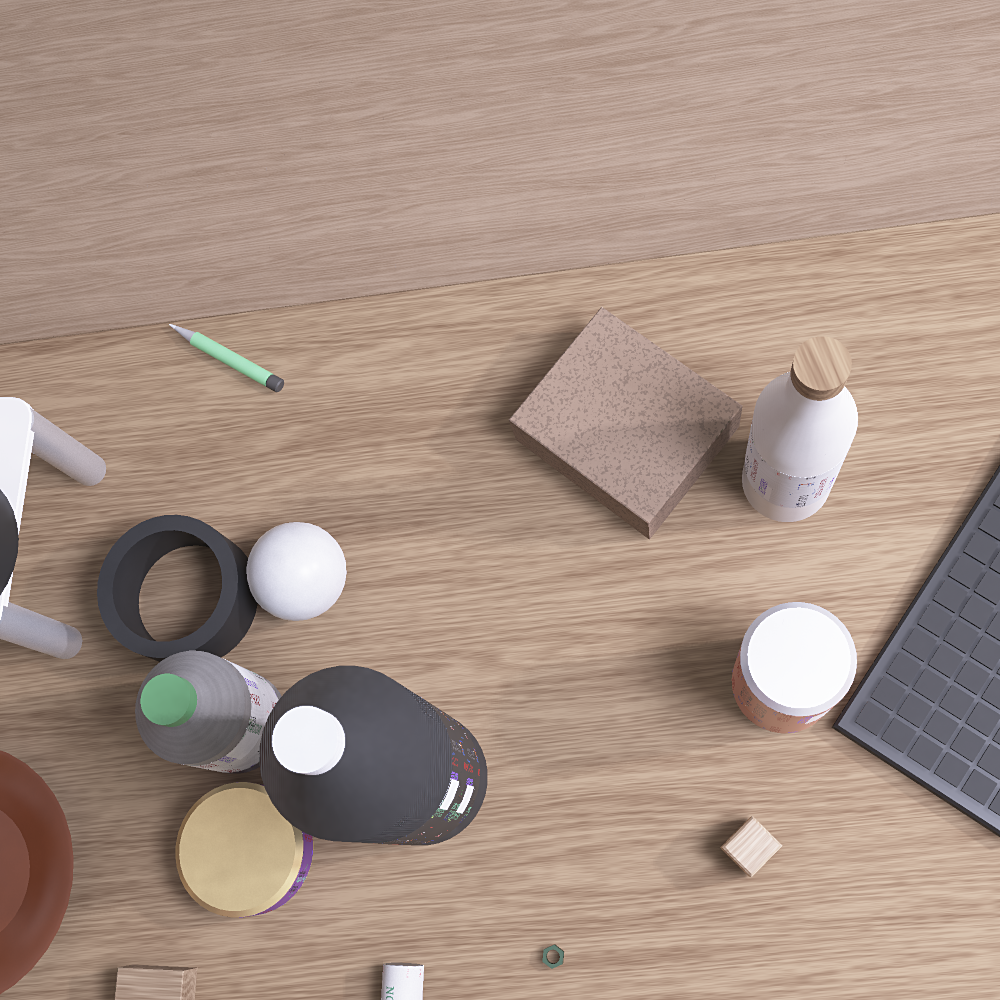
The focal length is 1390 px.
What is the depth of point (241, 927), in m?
0.914
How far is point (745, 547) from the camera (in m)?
0.938
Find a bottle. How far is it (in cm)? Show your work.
Position in the image: (369, 761)
Edge pixels: (369, 842), (378, 672)
Apparent size = √((378 − 369)² + (842 − 672)²) = 170 px
Real size ≈ 8.4 cm
Depth = focal length × real size / apparent size = 1390 × 8.4 / 170 = 68.7 cm
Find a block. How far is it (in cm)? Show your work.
Position in the image: (751, 846)
Edge pixels: (735, 862), (766, 831)
Apparent size = √((766 − 735)² + (862 − 831)²) = 44 px
Real size ≈ 2.7 cm
Depth = focal length × real size / apparent size = 1390 × 2.7 / 44 = 85.3 cm
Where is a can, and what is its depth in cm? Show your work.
Position in the image: (241, 852)
Edge pixels: (193, 805), (285, 901)
Apparent size = √((285 − 193)² + (901 − 805)²) = 133 px
Real size ≈ 8.7 cm
Depth = focal length × real size / apparent size = 1390 × 8.7 / 133 = 90.9 cm
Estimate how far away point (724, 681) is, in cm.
91.7
